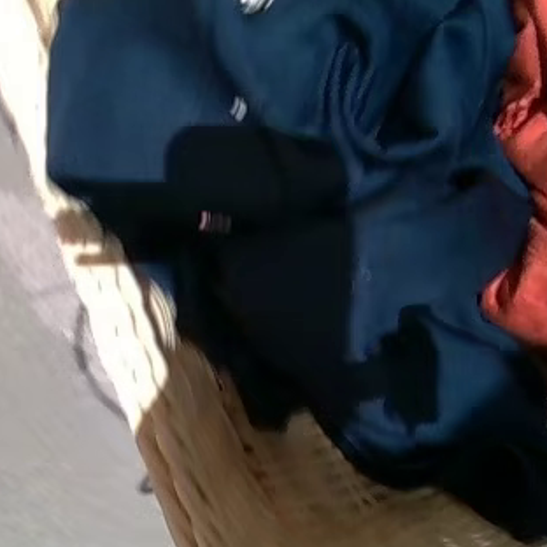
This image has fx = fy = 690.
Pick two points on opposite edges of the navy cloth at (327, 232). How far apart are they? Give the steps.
Actual size ≈ 12.8 cm
Edge pixels: (136, 261), (528, 202)
Apparent size = √((528 − 136)² + (261 − 202)²) = 396 px
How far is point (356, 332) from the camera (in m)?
0.189
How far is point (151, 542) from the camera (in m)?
0.639
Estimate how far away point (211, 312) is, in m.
0.226
